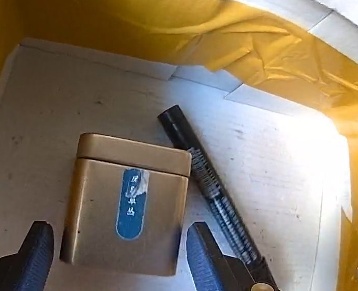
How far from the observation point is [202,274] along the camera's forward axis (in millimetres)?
104

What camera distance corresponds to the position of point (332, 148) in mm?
210

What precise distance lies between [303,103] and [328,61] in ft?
0.163

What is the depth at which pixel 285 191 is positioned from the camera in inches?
7.90

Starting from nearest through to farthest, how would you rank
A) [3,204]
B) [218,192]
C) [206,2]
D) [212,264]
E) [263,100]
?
[212,264] < [206,2] < [3,204] < [218,192] < [263,100]

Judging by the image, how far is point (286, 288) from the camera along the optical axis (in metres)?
0.188

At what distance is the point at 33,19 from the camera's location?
13.3cm

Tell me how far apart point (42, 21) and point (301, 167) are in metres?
0.182

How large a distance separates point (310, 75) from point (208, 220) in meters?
0.098

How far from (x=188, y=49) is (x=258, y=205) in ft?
0.336

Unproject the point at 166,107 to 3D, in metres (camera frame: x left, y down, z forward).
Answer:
(0.007, -0.022, 0.181)

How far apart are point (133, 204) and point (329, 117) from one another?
0.157 m

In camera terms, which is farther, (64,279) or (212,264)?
(64,279)

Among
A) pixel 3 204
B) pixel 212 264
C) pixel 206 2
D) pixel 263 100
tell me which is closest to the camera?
pixel 212 264

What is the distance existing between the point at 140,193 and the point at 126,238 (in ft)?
0.059

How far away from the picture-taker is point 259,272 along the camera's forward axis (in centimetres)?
16.8

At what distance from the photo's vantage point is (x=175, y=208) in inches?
4.96

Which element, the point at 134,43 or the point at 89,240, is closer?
the point at 89,240

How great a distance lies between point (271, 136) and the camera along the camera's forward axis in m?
0.204

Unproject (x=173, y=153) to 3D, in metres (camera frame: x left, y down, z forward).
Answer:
(0.002, 0.003, 0.129)

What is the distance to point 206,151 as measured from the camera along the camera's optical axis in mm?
185

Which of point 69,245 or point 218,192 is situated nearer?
point 69,245

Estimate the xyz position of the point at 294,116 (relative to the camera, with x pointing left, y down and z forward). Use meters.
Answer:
(-0.080, -0.020, 0.207)
